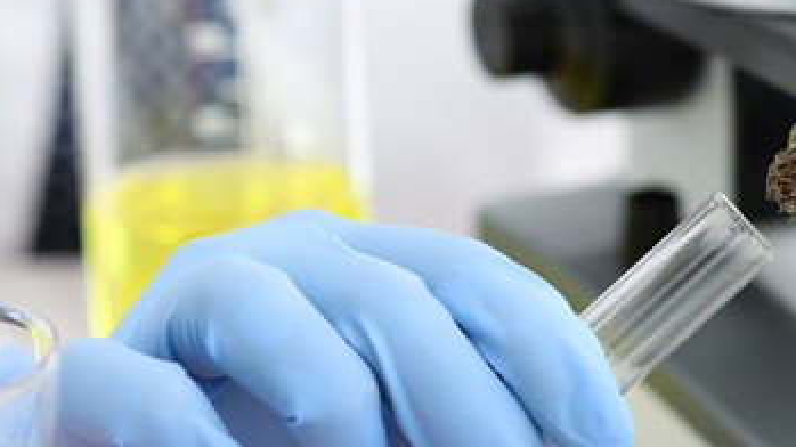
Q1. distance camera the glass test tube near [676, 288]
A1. ~19.3 in

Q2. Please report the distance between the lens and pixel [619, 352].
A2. ~20.1 in

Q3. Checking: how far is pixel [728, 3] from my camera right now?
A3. ~23.5 in

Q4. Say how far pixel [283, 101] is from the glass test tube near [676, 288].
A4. ~12.4 in

